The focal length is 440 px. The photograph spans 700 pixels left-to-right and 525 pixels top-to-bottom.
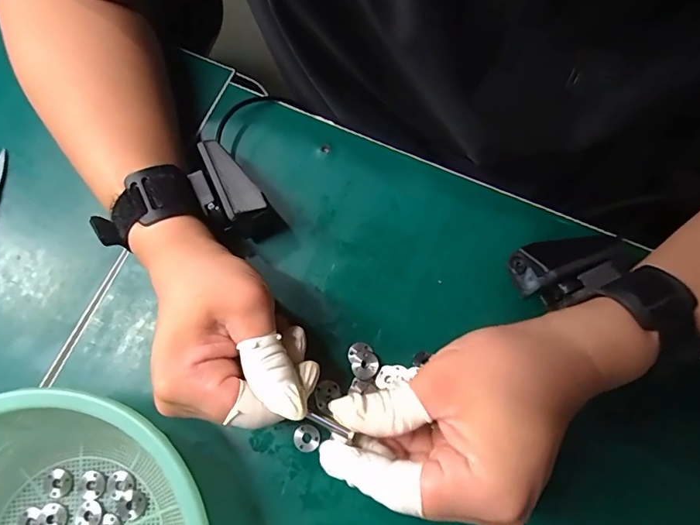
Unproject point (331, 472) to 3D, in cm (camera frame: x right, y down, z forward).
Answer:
(-0.9, 10.2, 21.5)

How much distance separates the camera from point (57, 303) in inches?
12.24

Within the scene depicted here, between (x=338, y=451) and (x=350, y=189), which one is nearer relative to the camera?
(x=338, y=451)

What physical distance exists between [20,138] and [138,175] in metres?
0.160

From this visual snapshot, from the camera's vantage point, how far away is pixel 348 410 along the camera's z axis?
21.8cm

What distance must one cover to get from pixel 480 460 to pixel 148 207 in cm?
22.1

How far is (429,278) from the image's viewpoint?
0.320 meters

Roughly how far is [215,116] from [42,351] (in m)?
0.213

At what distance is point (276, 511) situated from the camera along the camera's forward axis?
27.6 centimetres

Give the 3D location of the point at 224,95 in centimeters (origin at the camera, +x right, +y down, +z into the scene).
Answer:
(-10.1, -13.5, 35.2)

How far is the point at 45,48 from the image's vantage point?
10.76 inches

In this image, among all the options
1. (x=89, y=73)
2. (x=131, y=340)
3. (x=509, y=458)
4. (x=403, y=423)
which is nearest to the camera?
(x=509, y=458)

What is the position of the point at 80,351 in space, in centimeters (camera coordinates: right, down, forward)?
(-18.7, 6.2, 29.9)

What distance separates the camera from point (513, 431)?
19.5cm

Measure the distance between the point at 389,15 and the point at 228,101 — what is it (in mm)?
171

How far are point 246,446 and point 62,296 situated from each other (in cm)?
17.2

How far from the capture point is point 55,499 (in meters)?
0.273

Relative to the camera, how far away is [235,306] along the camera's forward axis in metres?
0.223

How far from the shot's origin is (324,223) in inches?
12.91

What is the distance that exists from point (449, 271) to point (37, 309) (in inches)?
11.71

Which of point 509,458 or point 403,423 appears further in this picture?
point 403,423

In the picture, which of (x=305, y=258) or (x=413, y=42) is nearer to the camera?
(x=413, y=42)

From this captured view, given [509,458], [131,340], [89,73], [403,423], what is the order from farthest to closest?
[131,340], [89,73], [403,423], [509,458]
